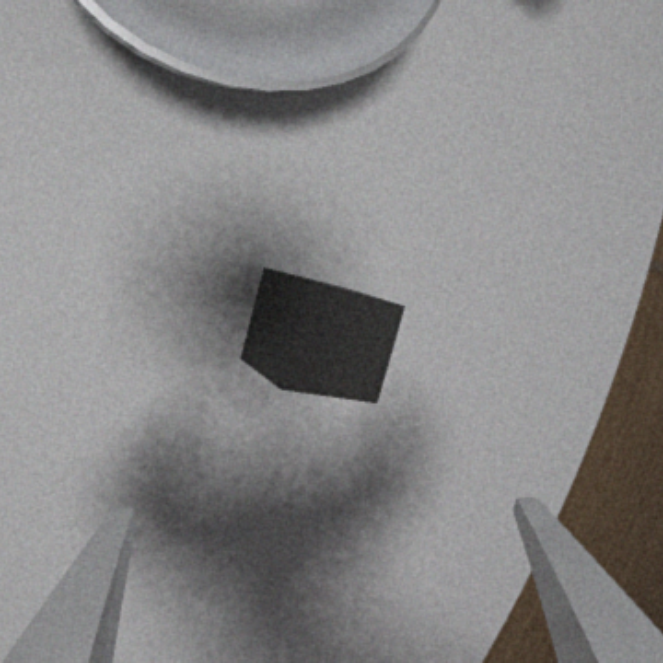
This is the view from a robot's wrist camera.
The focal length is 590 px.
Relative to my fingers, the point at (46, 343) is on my left.
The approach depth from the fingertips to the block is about 9 centimetres.
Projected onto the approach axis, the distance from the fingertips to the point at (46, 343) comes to 9 centimetres.
